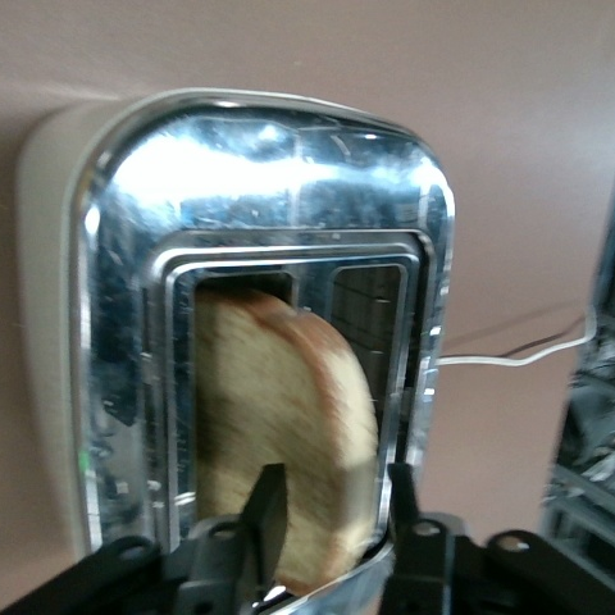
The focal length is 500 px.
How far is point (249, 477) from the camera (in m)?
0.175
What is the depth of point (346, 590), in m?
0.228
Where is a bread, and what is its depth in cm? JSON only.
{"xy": [283, 396], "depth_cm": 16.3}
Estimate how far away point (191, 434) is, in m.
0.163
